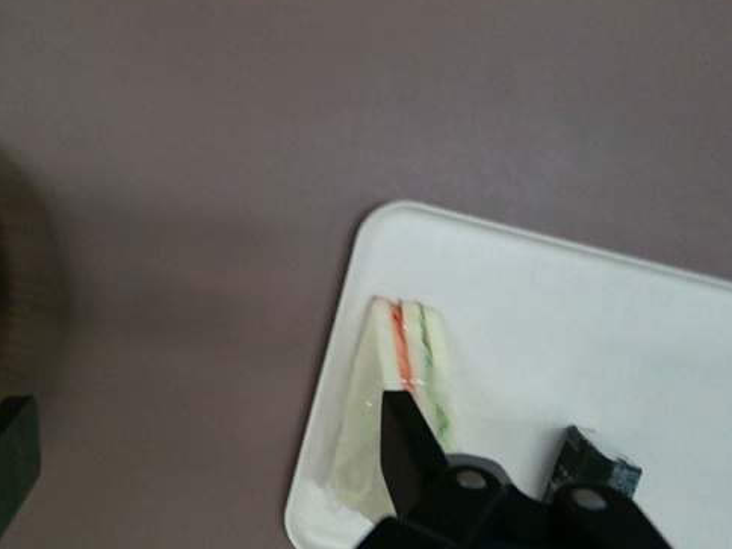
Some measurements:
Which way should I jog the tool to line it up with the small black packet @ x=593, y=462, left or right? right
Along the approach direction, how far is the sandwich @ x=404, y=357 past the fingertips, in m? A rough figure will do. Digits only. 0.23
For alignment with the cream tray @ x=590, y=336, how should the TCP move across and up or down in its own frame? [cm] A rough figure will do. right by 23 and down by 8
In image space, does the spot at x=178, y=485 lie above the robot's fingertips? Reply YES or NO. NO.
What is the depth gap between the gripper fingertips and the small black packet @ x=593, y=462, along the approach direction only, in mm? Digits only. 195
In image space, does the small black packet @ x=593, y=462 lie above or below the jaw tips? Below.
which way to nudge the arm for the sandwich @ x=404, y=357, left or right right
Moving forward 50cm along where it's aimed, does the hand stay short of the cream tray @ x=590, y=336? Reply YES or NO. NO.
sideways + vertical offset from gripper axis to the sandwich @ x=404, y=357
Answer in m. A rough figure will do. right by 0.09 and down by 0.09
